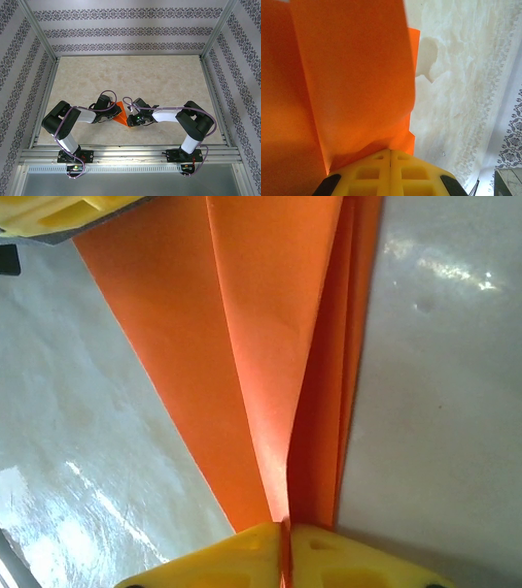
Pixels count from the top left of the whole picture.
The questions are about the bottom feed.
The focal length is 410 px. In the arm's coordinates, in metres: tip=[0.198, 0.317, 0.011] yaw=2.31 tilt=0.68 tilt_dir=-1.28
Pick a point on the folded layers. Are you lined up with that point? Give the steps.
Folded layers: pixel (264, 293)
Going straight down, the gripper lands at: (293, 539)
Gap right in the image ≈ -0.004 m
Gap up in the image ≈ 0.056 m
Image right, in the arm's axes = (cos(yaw), sin(yaw)) = (cos(2.31), sin(2.31)) = (-0.674, 0.739)
Image up, in the arm's axes = (-sin(yaw), cos(yaw)) = (-0.739, -0.674)
Move = gap right · image right + gap up · image up = -0.004 · (-0.674, 0.739) + 0.056 · (-0.739, -0.674) = (-0.039, -0.041) m
New position = tip + move = (0.198, 0.317) + (-0.039, -0.041) = (0.159, 0.276) m
Distance to move = √((-0.039)² + (-0.041)²) = 0.057 m
Lined up (within 0.02 m)? 0.057 ≥ 0.02, so no
